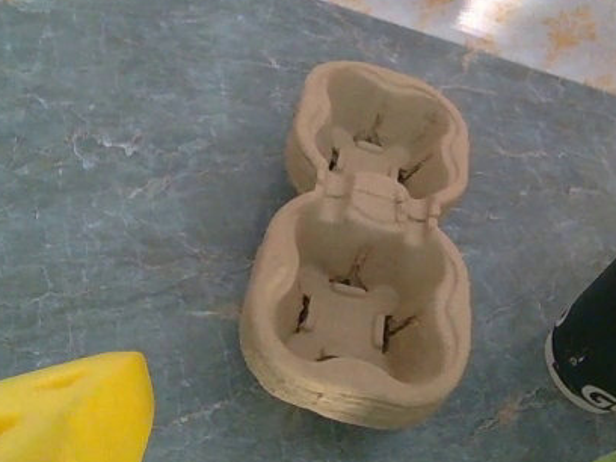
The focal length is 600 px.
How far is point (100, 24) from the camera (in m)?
0.419
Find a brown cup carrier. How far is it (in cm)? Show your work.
Position in the image: (354, 328)
Opposite edges: (271, 222), (466, 270)
Span in pixels = sqrt((466 - 271)**2 + (270 - 222)**2) = 201 px
Real span ~ 10.1 cm
Distance from the camera = focal length * real span / span in pixels = 600 * 10.1 / 201 = 30.1 cm
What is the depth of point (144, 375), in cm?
9.3
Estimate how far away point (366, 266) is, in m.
0.319
